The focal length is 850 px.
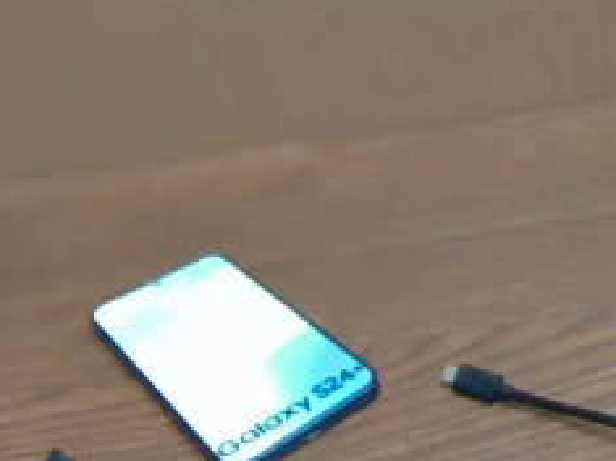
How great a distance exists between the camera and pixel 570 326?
0.388m

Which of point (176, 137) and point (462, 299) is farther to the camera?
point (176, 137)

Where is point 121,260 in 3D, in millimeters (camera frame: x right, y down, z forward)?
(-104, 17, 530)

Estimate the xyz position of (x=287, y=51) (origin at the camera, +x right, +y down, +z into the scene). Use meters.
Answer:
(-0.013, -0.126, 0.615)

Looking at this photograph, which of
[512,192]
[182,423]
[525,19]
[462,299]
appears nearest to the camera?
[182,423]

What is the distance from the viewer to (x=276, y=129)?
643 millimetres

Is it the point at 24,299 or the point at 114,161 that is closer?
the point at 24,299

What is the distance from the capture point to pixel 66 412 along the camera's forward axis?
0.416 meters

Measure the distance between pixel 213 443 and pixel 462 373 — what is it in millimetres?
106

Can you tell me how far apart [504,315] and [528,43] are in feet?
0.871

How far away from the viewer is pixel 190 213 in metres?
0.569

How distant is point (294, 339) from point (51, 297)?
0.166 m

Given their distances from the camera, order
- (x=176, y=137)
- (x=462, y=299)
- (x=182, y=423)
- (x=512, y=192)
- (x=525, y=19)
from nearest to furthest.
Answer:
(x=182, y=423) → (x=462, y=299) → (x=512, y=192) → (x=525, y=19) → (x=176, y=137)

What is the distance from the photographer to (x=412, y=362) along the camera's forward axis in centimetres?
39.1

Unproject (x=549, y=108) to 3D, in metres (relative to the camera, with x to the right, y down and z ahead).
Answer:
(0.177, -0.090, 0.609)

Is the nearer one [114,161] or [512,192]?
[512,192]

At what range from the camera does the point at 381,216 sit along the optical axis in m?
0.517

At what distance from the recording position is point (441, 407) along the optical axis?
1.183 feet

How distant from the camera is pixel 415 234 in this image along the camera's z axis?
490 millimetres

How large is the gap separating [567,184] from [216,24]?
26.8 cm

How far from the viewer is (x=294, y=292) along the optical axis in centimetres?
46.3

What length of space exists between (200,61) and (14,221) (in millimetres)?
160

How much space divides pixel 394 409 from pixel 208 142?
336mm
